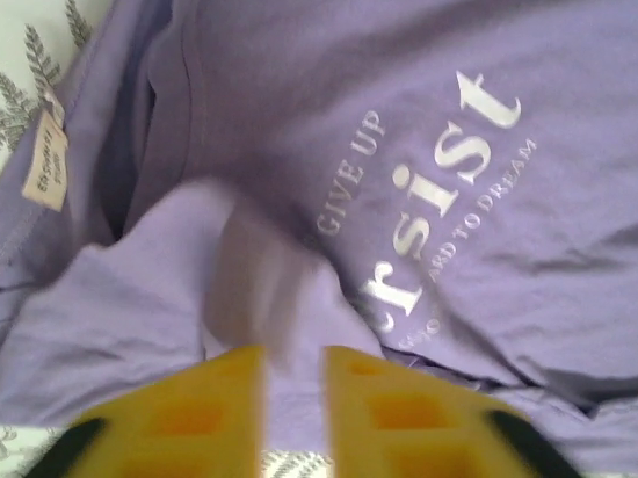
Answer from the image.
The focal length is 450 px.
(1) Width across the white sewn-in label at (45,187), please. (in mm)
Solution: I'd put it at 13 mm.
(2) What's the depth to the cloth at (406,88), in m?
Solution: I'd say 0.204 m.
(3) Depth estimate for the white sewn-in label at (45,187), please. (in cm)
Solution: It's about 18.8 cm away.
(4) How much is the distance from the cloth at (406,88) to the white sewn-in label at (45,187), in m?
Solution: That's roughly 0.162 m.
